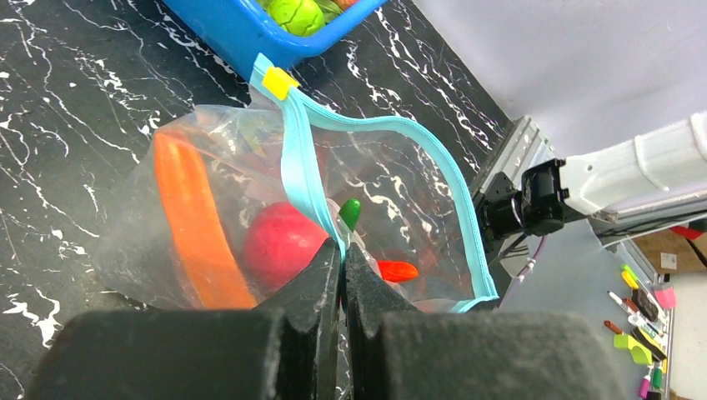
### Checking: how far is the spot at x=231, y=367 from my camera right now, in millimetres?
Estimated at 31 mm.

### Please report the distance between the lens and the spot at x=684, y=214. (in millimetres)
About 654 mm from the camera.

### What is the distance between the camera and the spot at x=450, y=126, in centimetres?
61.3 cm, roughly.

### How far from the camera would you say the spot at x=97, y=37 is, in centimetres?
Approximately 36.7 cm.

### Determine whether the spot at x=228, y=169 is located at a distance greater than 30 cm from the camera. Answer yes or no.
no

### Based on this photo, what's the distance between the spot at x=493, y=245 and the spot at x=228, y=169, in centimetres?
I'd say 48.2 cm.

